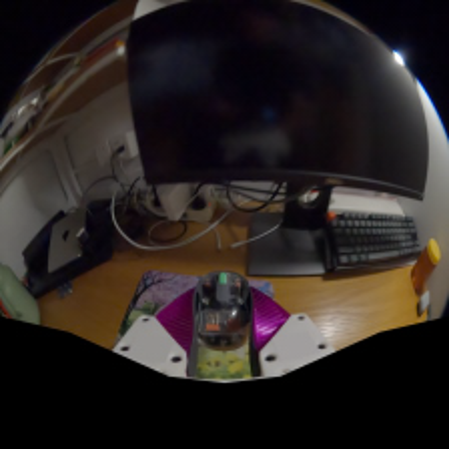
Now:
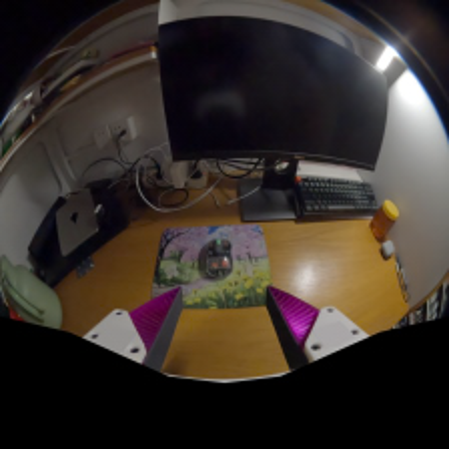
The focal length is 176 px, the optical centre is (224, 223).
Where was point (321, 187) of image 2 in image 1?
[361, 227]
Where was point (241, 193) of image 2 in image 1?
[253, 233]
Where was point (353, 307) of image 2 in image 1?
hidden
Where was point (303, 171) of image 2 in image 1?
[338, 204]
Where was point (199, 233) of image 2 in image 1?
[185, 284]
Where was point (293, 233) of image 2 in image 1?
[318, 296]
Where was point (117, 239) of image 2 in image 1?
[98, 270]
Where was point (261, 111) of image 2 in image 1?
[268, 102]
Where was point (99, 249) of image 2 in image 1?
[80, 276]
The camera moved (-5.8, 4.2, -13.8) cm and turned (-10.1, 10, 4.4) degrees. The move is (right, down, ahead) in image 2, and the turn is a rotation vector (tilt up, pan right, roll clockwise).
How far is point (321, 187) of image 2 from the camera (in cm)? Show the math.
In image 1: (361, 227)
Lens distortion: too large to triangulate
Estimated depth: about 46.7 cm
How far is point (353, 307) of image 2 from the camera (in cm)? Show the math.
In image 1: hidden, so can't triangulate
Estimated depth: about 29.4 cm
